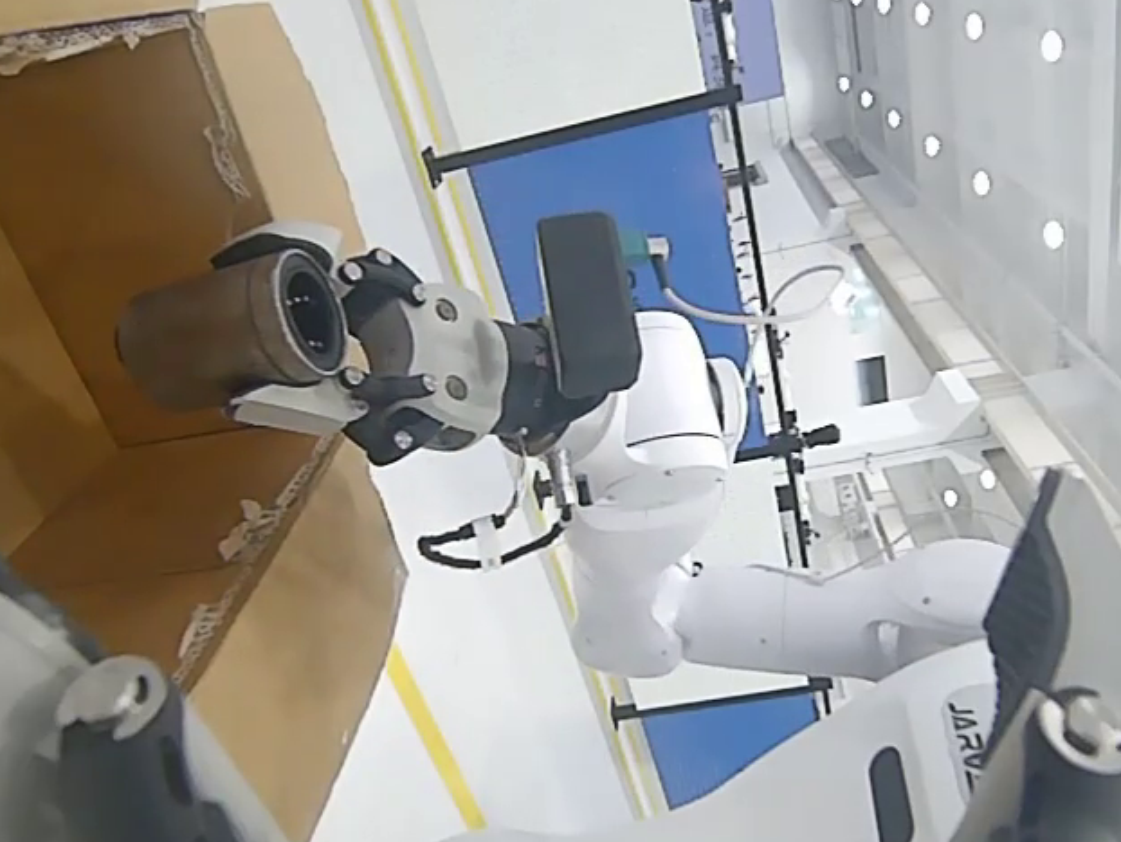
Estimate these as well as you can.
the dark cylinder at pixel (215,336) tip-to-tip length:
8.3 centimeters
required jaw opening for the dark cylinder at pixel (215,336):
4.6 centimeters
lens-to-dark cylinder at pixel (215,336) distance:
31.8 centimeters
